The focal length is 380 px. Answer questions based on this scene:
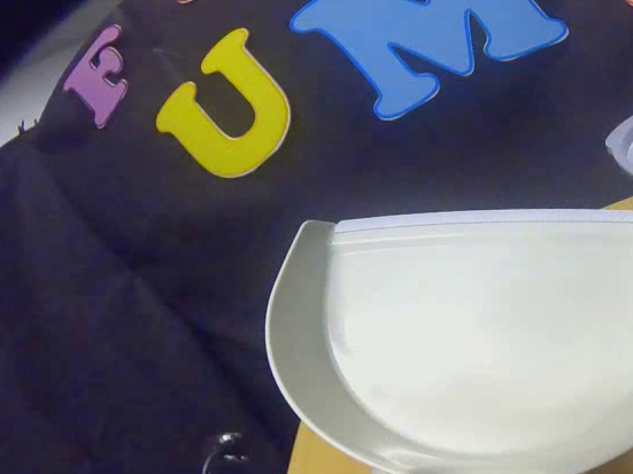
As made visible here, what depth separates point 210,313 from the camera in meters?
0.883

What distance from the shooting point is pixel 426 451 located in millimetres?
124

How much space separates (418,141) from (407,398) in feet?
1.808

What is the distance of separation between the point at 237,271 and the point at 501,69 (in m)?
0.697

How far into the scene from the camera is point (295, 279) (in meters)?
0.190

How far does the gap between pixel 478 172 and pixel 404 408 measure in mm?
555

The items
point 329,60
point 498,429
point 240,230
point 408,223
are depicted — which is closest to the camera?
point 498,429

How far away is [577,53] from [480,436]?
0.617m

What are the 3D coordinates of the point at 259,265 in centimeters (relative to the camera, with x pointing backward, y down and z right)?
(-83.8, 6.7, -13.3)

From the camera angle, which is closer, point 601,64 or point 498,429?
point 498,429

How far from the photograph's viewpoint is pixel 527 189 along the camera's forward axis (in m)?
0.578

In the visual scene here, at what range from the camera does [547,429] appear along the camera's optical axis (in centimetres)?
10.8

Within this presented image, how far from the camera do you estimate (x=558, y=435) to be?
10.3 centimetres

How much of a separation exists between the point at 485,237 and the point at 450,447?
117 mm

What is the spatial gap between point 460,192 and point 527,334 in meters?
0.536

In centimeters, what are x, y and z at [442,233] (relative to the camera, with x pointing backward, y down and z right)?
(-18.1, -0.3, 6.4)

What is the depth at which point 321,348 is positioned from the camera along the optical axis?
0.176m

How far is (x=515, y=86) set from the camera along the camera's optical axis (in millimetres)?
493

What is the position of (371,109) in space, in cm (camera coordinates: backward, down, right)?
(-60.4, -25.0, 7.3)

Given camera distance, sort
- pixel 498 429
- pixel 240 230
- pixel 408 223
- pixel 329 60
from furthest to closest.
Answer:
pixel 240 230 → pixel 329 60 → pixel 408 223 → pixel 498 429

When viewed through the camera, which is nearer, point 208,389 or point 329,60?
point 329,60

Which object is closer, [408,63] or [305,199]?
[408,63]

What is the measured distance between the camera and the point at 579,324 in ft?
0.414
